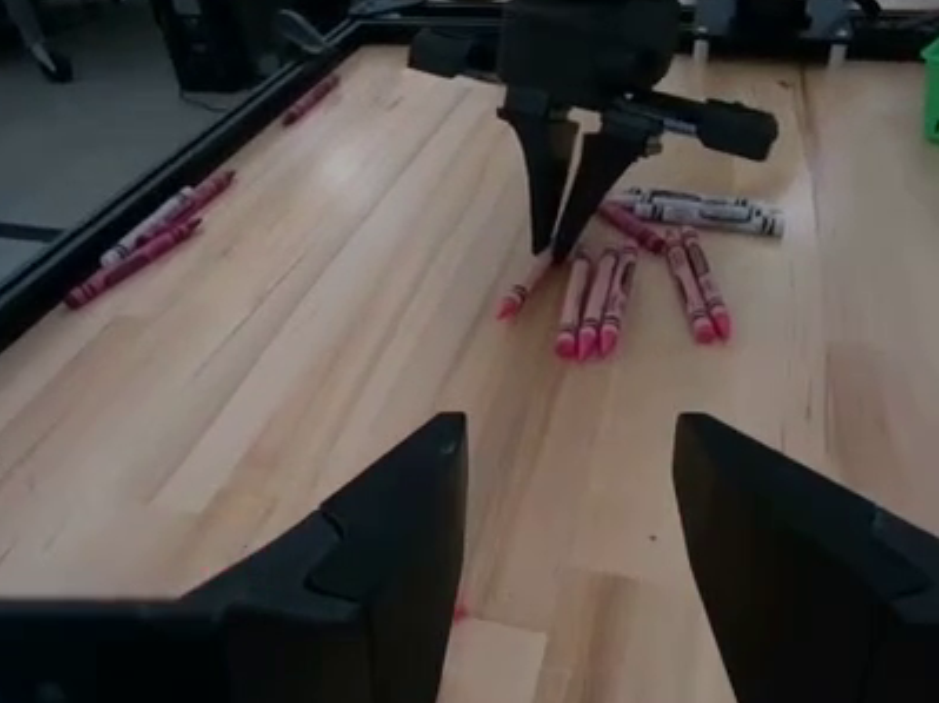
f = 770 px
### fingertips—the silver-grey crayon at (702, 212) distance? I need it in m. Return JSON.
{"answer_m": 0.338}

